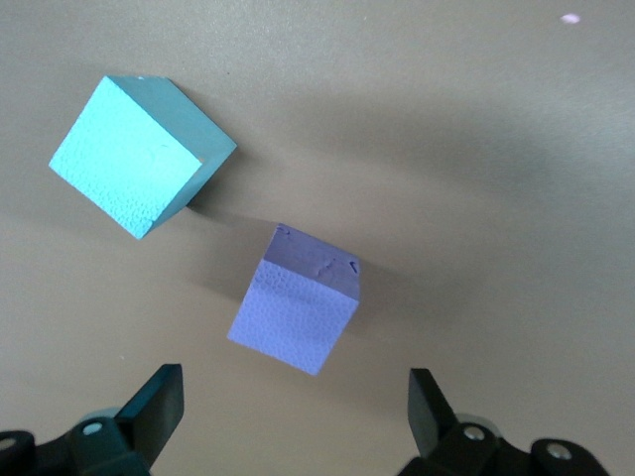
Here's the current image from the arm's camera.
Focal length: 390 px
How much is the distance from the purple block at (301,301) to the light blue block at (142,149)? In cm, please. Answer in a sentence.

The segment joining the purple block at (301,301) and the light blue block at (142,149) has a length of 11.3 cm.

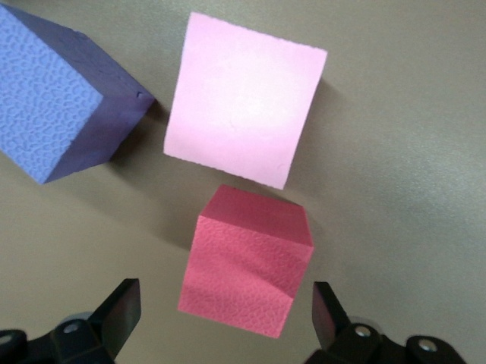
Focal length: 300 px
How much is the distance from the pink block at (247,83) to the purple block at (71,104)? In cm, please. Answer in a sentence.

The segment joining the pink block at (247,83) and the purple block at (71,104) has a length of 8.1 cm.

